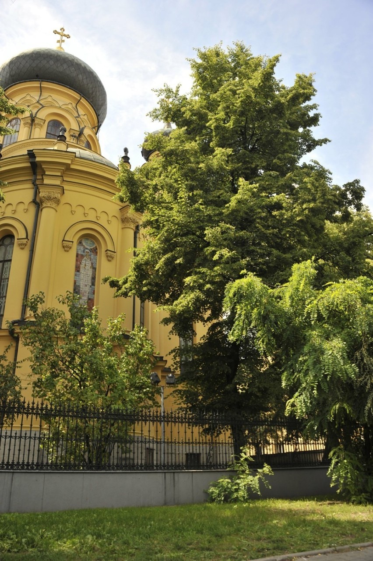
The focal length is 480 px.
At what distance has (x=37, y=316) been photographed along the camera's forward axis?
45.1ft

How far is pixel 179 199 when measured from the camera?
1503cm

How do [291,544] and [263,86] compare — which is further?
[263,86]

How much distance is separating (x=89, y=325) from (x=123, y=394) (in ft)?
8.01

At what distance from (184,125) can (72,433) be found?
36.9 feet

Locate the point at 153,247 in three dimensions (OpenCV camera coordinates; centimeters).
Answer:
(-106, -104, 1500)

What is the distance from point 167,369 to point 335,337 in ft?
34.3

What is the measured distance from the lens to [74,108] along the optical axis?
27.9 metres

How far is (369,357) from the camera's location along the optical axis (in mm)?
9859

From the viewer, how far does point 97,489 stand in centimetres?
998

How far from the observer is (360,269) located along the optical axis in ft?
45.2

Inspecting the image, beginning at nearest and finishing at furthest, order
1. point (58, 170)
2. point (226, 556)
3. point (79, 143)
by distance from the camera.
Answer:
point (226, 556)
point (58, 170)
point (79, 143)

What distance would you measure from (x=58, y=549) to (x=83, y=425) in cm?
513

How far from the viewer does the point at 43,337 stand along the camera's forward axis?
13.3 metres

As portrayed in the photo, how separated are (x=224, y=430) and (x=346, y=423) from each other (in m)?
3.22

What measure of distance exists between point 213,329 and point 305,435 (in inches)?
201

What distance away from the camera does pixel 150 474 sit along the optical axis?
1075 centimetres

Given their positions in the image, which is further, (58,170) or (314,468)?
(58,170)

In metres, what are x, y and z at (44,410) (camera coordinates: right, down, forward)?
(-3.03, 2.77, 10.16)

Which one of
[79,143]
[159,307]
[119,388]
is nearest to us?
[119,388]

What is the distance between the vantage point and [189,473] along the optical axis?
11211 mm

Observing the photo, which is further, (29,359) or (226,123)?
(226,123)

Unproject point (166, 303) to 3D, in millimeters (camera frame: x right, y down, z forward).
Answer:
(-666, 745, 15562)
